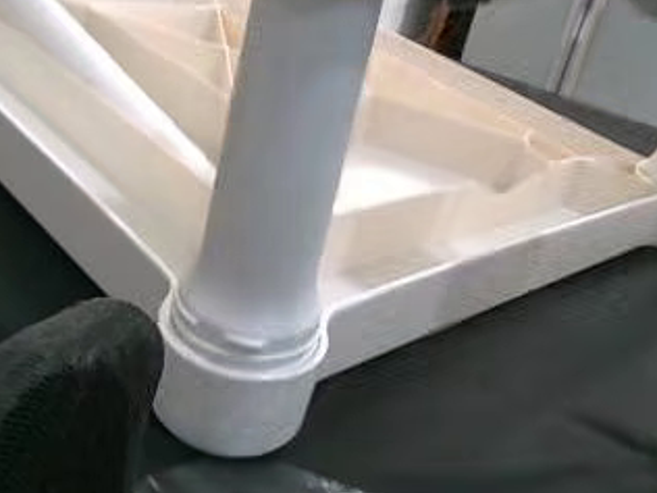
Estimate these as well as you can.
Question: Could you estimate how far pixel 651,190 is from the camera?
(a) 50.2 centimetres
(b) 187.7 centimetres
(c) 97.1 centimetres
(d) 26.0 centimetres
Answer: a

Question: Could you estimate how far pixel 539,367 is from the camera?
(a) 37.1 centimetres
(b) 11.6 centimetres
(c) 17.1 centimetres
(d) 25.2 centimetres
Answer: a

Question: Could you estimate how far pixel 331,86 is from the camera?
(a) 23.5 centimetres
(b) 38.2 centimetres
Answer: a

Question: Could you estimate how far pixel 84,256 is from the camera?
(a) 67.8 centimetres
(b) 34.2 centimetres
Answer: b

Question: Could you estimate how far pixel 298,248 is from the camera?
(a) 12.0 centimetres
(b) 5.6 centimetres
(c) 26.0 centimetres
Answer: c

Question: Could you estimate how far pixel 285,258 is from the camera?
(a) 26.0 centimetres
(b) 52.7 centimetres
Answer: a

